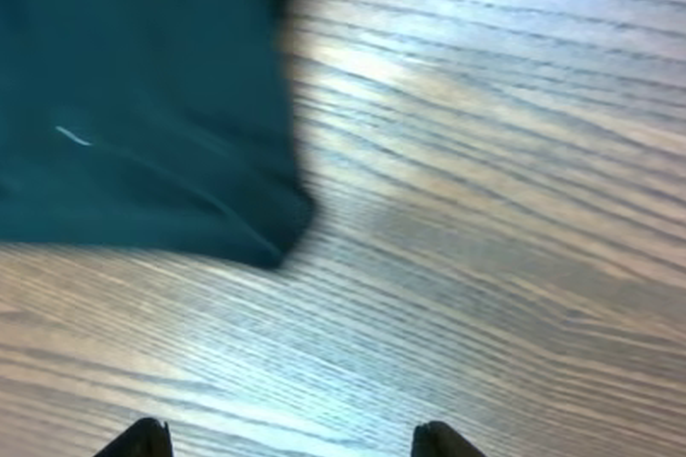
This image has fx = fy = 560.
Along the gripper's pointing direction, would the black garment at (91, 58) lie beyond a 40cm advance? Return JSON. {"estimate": false}
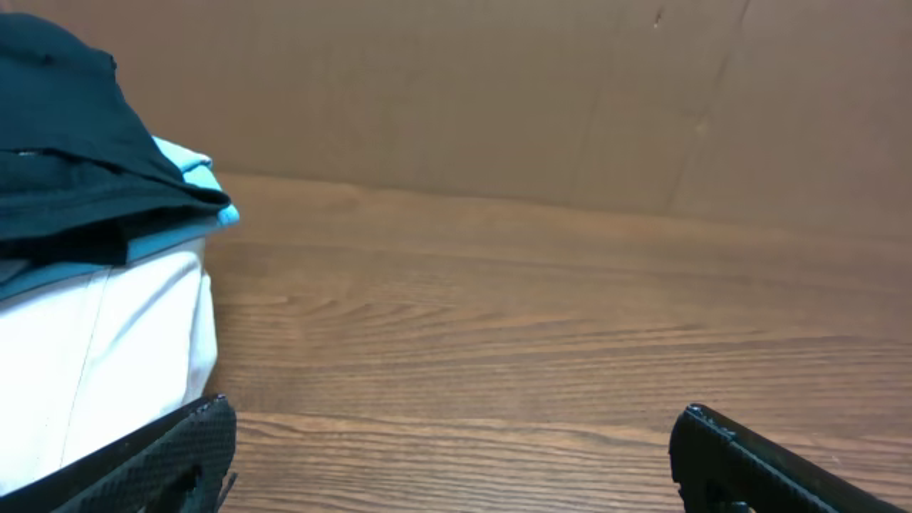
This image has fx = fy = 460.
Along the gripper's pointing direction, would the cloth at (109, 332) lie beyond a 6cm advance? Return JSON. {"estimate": true}
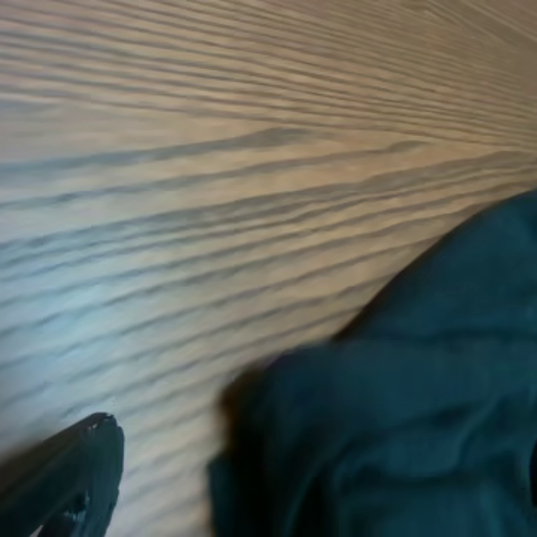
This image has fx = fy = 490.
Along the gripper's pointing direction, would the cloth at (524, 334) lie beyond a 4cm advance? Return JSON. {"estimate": true}
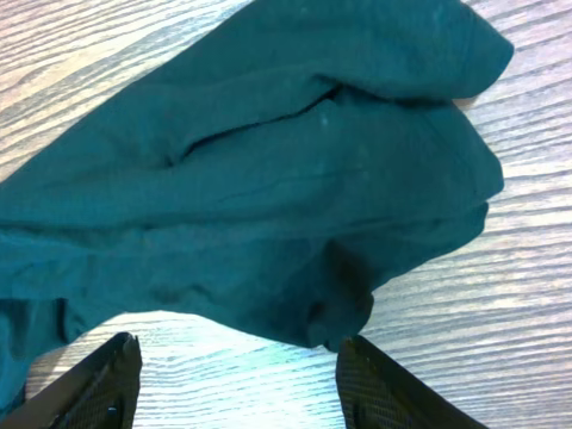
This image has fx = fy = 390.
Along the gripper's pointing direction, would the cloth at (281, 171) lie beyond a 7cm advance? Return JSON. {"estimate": true}
